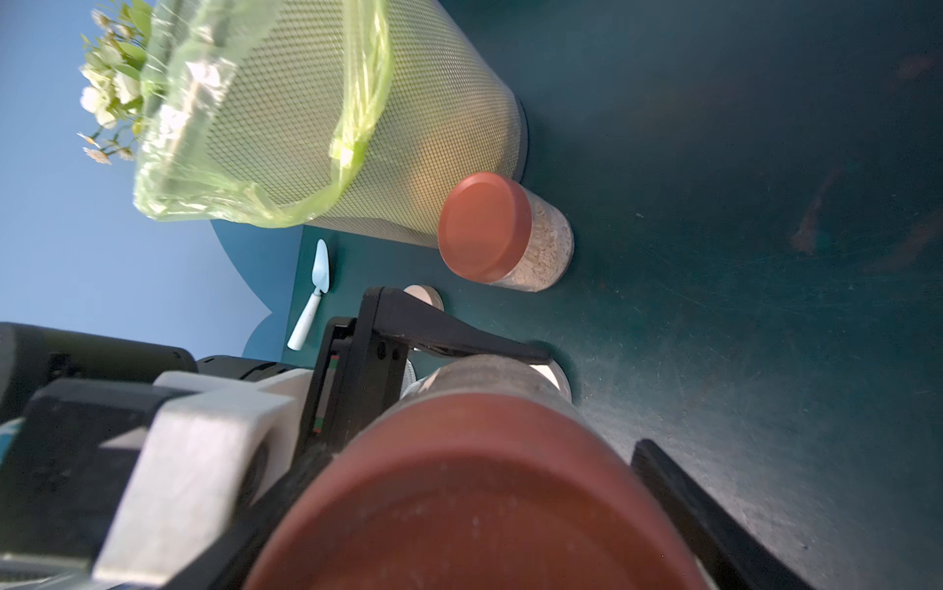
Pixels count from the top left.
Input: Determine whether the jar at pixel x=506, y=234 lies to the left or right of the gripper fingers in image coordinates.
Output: right
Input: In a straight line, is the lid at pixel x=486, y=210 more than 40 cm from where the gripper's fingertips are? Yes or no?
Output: no
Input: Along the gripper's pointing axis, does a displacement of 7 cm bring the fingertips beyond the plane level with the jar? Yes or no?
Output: no
